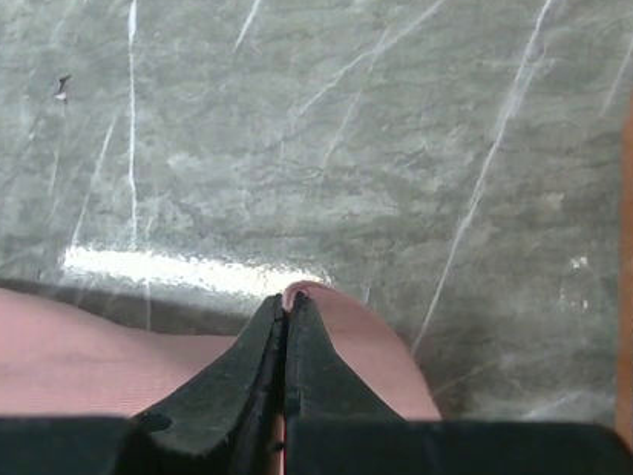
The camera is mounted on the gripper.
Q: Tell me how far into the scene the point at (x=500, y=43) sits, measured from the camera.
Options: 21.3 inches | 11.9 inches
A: 11.9 inches
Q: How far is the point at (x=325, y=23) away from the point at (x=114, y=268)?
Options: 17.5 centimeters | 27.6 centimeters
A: 17.5 centimeters
